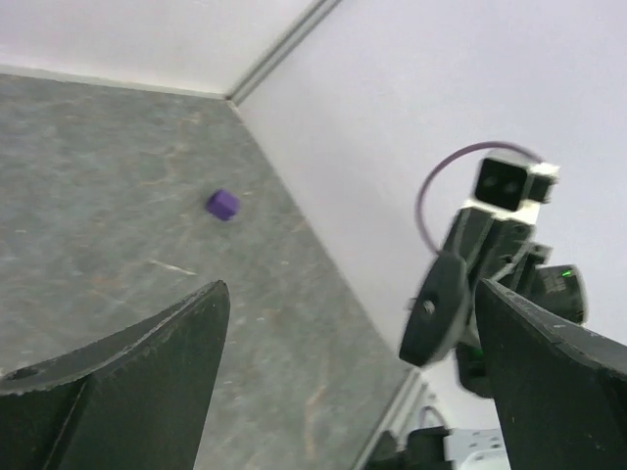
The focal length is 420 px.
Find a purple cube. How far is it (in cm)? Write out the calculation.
Position in the image: (220, 205)
Endpoints: (210, 196), (237, 213)
Apparent size = √((237 - 210)² + (213 - 196)²) = 32 px
Physical size ≈ 5.1 cm
Distance = focal length · physical size / apparent size = 420 · 5.1 / 32 = 66.9 cm
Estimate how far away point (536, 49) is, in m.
0.714
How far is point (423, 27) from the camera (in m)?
0.777
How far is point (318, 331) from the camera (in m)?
0.748
